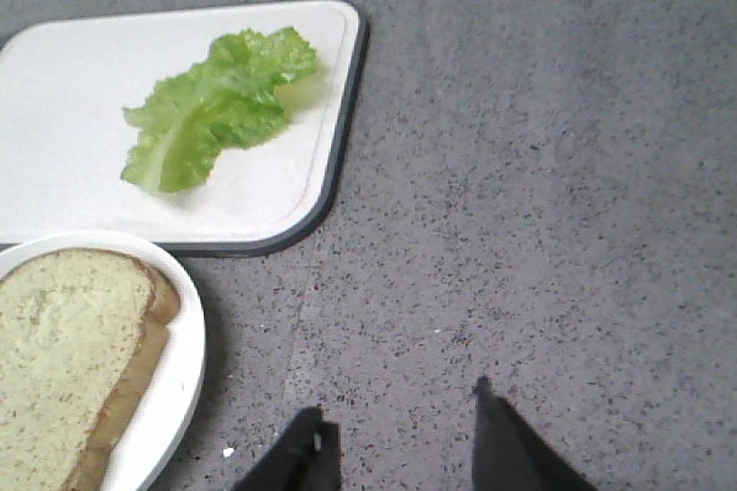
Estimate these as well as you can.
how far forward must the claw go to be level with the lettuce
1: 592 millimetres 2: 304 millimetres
2
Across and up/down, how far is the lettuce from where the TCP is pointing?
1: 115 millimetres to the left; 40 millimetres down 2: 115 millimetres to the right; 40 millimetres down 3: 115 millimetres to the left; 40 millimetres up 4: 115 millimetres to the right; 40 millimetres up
3
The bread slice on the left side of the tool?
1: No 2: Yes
2
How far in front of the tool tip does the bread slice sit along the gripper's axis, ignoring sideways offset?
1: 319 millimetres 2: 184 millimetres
2
